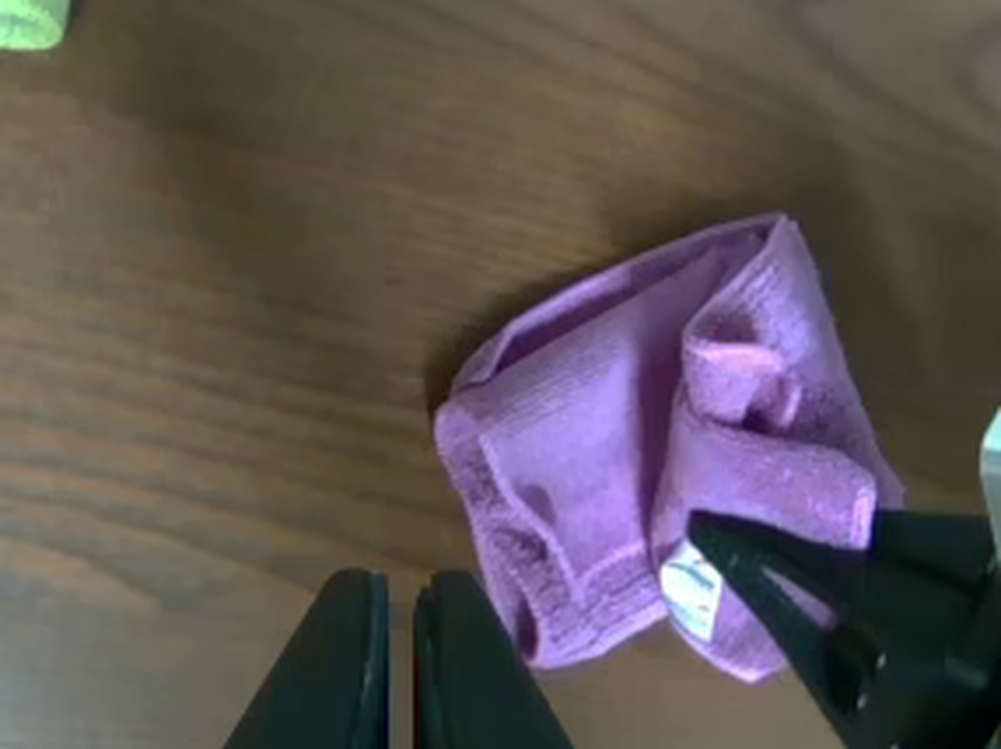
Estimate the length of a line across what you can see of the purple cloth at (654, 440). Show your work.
Real span ~ 13.4 cm
Endpoints: (472, 517), (840, 363)
Apparent span = sqrt((840 - 472)**2 + (517 - 363)**2) = 399 px
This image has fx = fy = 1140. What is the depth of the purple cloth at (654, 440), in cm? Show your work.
Depth = focal length * real span / apparent span = 1140 * 13.4 / 399 = 38.3 cm
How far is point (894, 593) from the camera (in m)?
0.284
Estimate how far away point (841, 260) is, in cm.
43.9
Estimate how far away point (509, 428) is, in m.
0.356
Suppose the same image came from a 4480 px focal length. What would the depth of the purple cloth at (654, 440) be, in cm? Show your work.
Depth = focal length * real span / apparent span = 4480 * 13.4 / 399 = 150.5 cm
